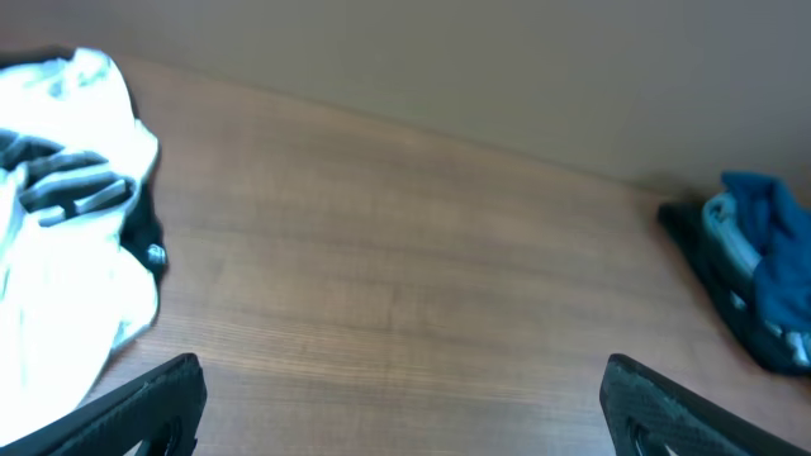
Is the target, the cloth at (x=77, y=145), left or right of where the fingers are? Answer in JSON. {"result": "left"}
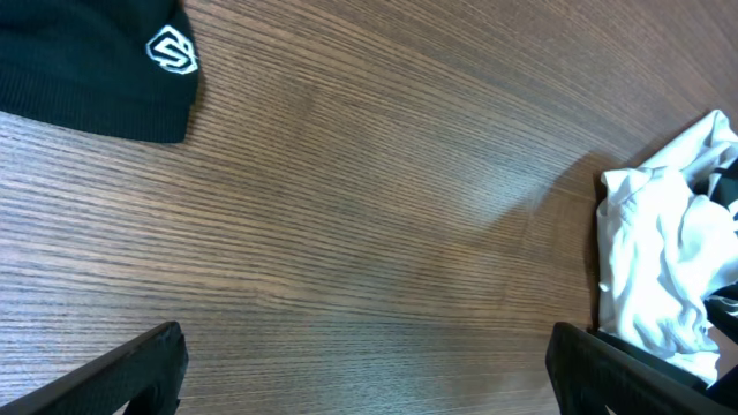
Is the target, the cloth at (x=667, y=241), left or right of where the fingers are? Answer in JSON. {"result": "right"}
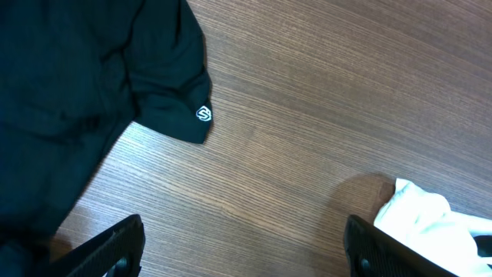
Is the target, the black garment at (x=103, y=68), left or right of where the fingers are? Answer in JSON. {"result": "left"}
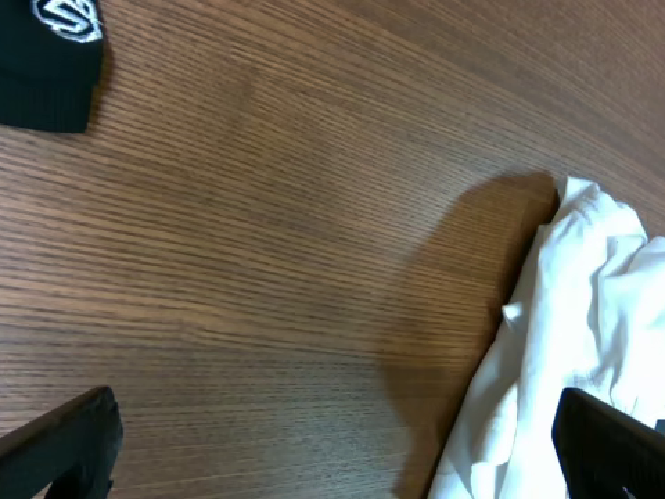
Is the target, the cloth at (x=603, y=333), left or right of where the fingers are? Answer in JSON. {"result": "right"}
